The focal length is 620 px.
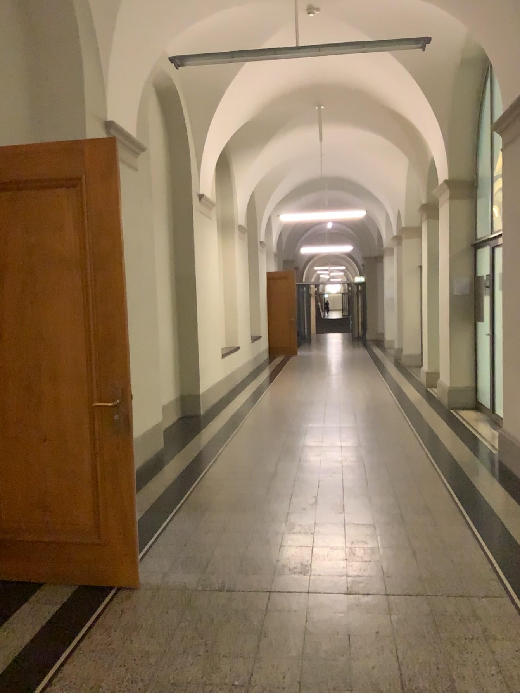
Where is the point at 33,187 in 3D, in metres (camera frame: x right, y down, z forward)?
(-1.19, -0.83, 3.29)

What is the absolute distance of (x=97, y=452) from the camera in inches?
130

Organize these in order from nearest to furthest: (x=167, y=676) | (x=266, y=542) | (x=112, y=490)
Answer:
1. (x=167, y=676)
2. (x=112, y=490)
3. (x=266, y=542)

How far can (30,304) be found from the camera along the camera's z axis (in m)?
3.34

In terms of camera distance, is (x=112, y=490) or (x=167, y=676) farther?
(x=112, y=490)

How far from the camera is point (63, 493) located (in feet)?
11.1

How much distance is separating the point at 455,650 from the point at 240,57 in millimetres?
3422

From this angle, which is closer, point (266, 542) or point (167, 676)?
point (167, 676)

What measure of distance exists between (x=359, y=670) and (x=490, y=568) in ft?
4.07

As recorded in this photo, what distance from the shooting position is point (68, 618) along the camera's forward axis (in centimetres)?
302

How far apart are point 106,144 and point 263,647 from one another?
2.53m

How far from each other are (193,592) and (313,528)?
43.3 inches

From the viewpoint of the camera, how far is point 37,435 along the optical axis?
11.1ft

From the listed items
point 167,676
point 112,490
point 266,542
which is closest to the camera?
point 167,676

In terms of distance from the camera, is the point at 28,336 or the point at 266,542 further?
the point at 266,542

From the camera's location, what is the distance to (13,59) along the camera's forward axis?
454 cm

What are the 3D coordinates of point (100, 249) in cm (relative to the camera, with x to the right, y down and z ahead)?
(-82, -50, 322)

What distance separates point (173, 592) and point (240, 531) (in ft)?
2.97

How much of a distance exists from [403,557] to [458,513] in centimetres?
84

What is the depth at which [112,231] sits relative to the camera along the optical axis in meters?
3.21

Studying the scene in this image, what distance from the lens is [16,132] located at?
4570 mm

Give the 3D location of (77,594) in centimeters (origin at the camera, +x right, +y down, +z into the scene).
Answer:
(-95, 129, 324)

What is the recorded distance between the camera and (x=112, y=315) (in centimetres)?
323
